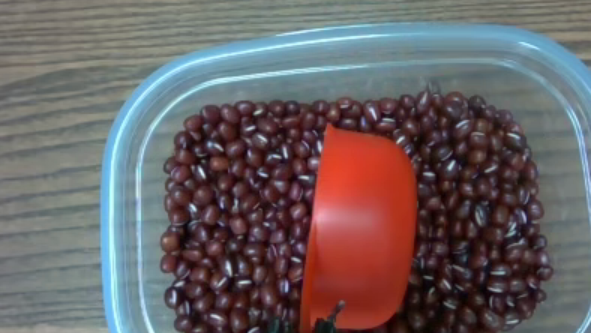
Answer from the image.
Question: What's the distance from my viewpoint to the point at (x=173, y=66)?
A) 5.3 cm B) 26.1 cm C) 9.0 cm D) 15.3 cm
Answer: D)

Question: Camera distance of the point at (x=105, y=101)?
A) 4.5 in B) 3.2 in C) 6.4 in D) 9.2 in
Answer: D)

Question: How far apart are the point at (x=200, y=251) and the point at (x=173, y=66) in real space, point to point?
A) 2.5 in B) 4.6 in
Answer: A)

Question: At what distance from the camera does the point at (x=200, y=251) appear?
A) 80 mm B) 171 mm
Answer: B)

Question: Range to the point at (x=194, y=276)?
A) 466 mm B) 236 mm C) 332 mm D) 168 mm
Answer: D)

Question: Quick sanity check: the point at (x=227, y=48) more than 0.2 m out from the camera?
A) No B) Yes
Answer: A)

